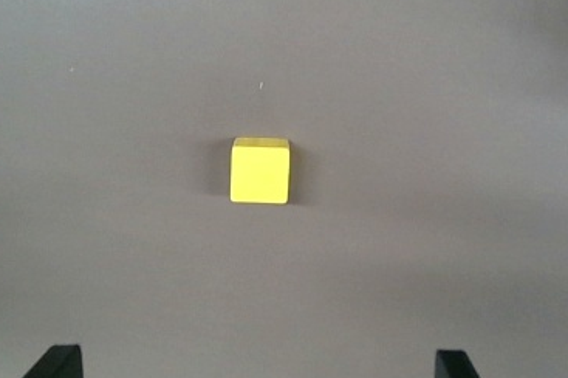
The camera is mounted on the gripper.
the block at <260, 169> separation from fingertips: 36cm.
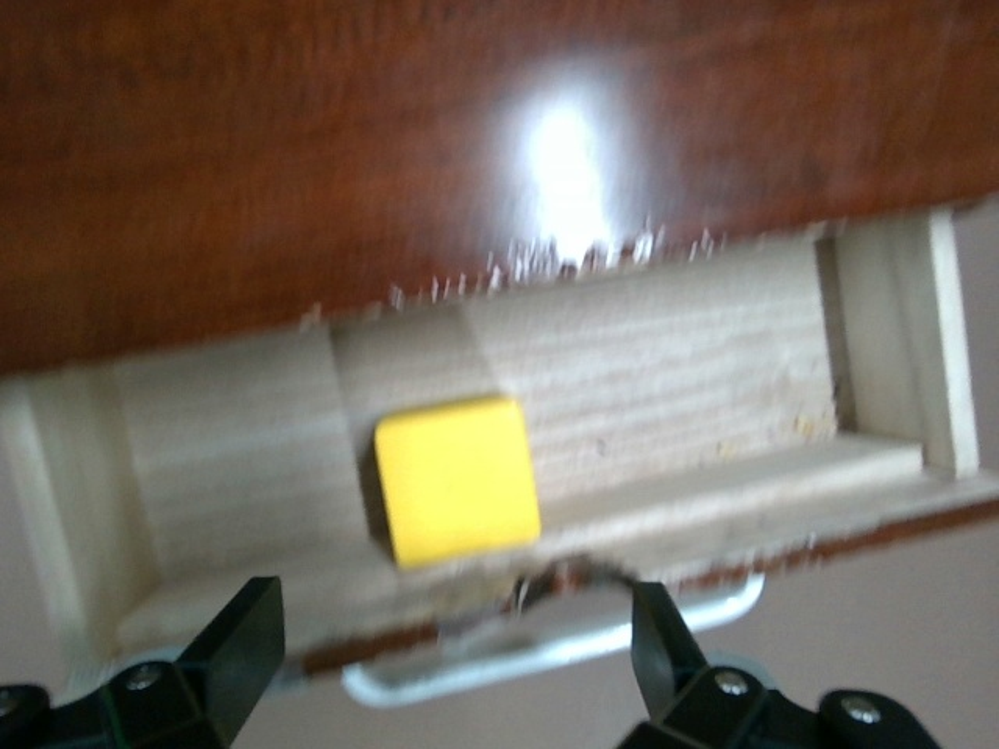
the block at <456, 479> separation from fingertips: 5cm.
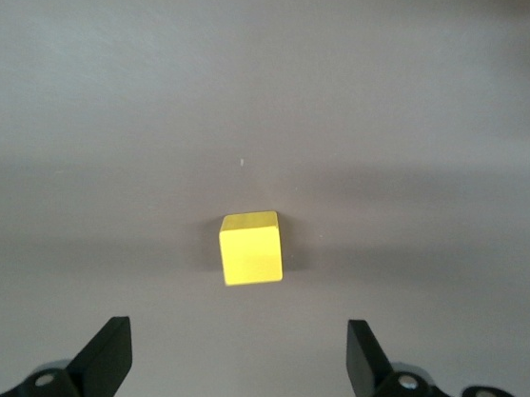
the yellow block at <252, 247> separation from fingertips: 15cm.
